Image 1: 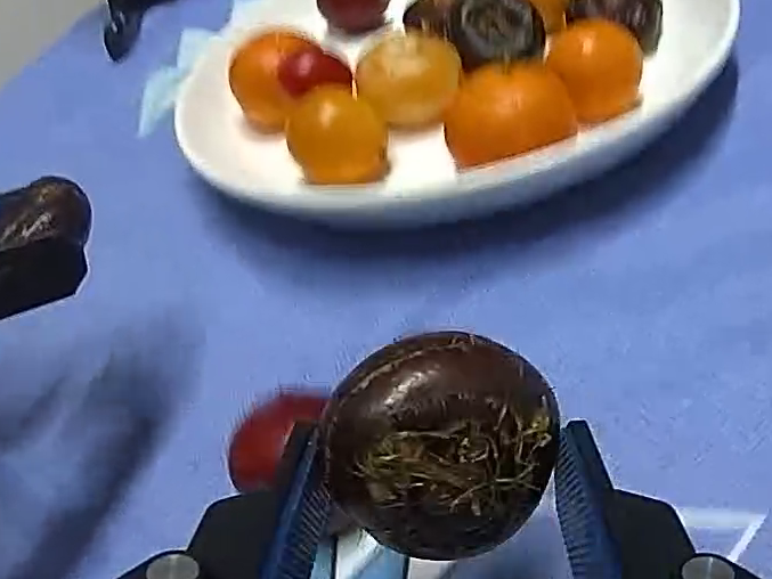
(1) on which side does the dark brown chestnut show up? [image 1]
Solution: Right.
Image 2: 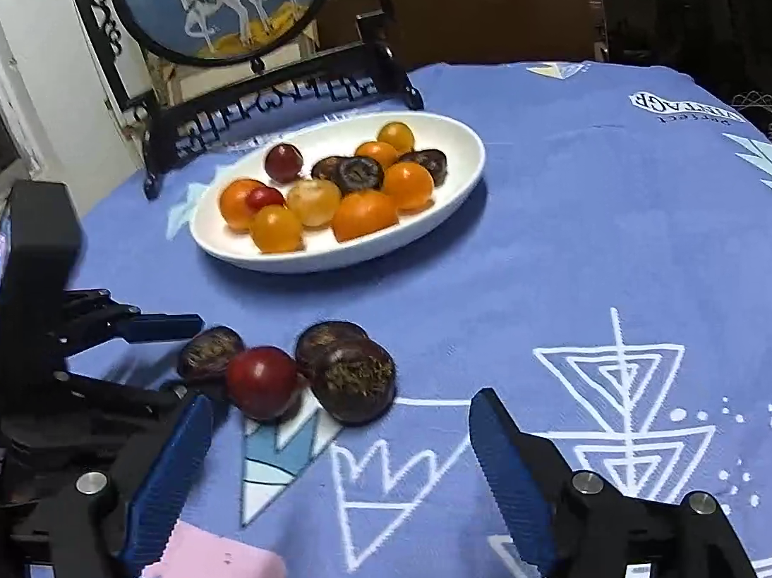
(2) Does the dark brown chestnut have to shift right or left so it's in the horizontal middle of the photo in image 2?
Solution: Right.
